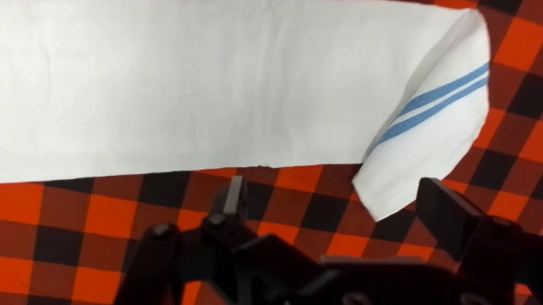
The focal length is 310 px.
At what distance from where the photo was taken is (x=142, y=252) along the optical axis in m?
0.096

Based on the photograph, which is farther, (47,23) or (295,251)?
(47,23)

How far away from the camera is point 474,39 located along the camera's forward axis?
272 millimetres

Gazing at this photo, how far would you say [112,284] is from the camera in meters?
0.317

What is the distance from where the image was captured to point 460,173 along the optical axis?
323mm

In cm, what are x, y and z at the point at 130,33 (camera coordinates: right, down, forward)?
(-11.2, -9.5, 24.7)

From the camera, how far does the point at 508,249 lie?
9.4cm

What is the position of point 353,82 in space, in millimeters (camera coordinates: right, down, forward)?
(73, -63, 277)

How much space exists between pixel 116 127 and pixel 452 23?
30.5cm

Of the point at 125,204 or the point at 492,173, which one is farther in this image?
the point at 492,173

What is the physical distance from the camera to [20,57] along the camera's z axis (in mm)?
241

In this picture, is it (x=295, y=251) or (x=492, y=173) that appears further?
(x=492, y=173)

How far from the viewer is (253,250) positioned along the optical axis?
0.091 meters

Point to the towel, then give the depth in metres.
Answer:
[203,89], 0.266 metres

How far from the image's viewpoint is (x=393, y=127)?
294 millimetres

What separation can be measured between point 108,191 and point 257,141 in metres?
0.144

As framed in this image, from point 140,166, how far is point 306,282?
9.31 inches

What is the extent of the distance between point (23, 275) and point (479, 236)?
1.238 ft
